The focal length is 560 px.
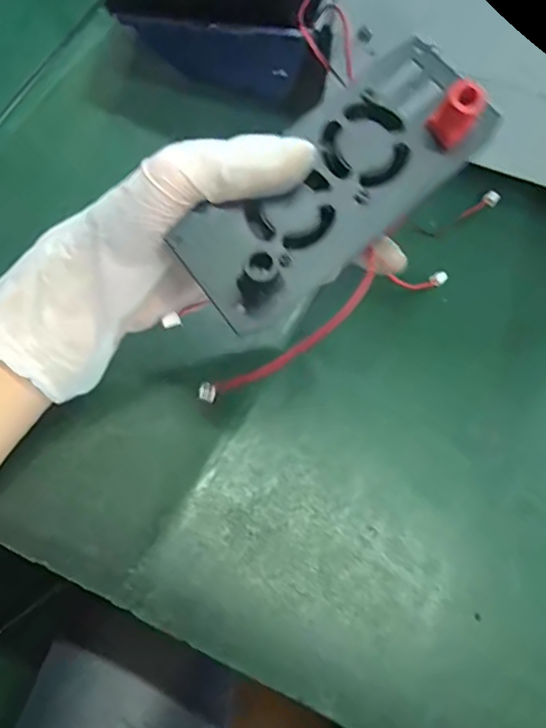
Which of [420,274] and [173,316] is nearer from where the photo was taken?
[173,316]

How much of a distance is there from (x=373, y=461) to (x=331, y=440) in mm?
25

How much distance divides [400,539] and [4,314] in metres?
0.21

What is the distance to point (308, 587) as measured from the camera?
270mm

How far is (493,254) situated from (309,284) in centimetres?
18.9

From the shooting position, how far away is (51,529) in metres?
0.27

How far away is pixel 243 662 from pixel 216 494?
78 millimetres

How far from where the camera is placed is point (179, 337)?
1.018ft

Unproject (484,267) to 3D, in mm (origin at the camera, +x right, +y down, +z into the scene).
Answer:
(135, -62, 355)

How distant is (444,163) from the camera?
23.3 cm

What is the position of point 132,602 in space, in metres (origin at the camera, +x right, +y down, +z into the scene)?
(-0.066, 0.112, 0.262)

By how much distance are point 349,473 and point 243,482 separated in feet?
0.18

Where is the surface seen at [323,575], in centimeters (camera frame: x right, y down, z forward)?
(2.5, 10.4, 27.3)

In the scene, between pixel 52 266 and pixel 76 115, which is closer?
pixel 52 266

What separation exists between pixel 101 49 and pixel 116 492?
33.5 cm

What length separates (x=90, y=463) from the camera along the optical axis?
28.6 cm

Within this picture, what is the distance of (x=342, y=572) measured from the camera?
0.27 metres

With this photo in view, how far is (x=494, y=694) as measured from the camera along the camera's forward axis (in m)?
0.26

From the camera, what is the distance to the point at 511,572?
0.28m

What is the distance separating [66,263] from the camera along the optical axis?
0.23m

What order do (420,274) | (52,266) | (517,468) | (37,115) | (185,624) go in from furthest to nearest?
(37,115), (420,274), (517,468), (185,624), (52,266)

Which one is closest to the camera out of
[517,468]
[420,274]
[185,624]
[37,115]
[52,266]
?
[52,266]
